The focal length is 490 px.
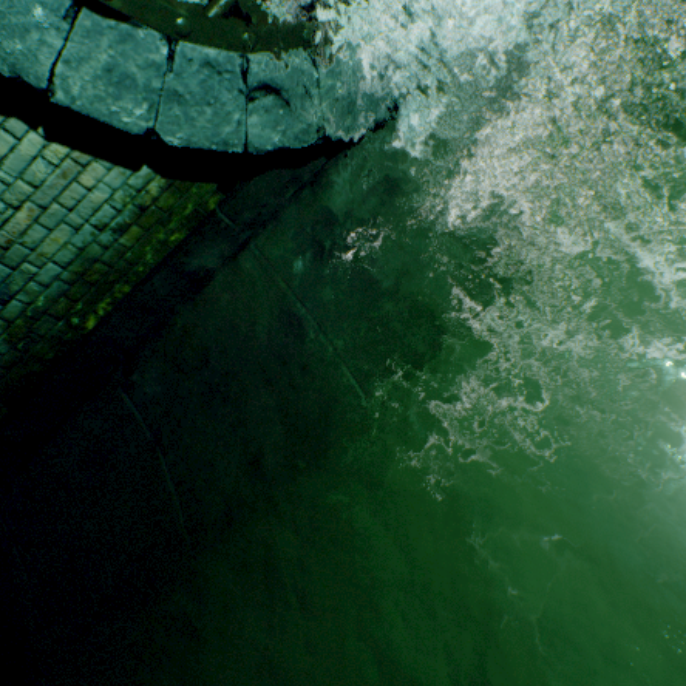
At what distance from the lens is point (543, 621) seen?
1752 mm

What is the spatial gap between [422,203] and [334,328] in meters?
0.85

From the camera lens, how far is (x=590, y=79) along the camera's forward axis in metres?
2.50

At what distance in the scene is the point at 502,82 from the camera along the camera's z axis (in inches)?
106

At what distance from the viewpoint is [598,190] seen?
2.25m

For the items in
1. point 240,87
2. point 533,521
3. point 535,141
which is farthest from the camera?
point 535,141

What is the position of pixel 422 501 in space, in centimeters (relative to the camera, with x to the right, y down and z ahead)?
(36, 70, 220)

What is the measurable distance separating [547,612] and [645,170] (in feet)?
6.20

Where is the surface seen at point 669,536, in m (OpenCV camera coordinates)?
(1.11, 0.65, 1.65)

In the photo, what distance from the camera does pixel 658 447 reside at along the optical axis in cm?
178

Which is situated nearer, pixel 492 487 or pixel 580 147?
pixel 492 487

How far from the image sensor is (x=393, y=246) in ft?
9.01

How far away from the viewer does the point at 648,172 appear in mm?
2178

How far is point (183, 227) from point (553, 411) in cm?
231

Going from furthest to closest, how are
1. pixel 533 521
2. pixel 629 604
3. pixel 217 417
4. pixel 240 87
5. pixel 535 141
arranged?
pixel 217 417 > pixel 535 141 > pixel 240 87 > pixel 533 521 > pixel 629 604

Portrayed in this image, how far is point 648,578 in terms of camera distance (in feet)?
5.37

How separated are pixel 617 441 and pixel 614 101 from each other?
169cm

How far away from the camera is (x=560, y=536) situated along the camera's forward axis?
1837mm

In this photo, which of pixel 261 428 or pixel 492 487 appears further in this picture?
pixel 261 428

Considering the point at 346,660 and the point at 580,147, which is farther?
the point at 580,147

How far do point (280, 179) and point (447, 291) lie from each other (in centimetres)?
125

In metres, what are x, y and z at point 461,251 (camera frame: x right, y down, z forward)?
(0.61, -0.48, 2.53)

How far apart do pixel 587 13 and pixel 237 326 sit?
2.61 m
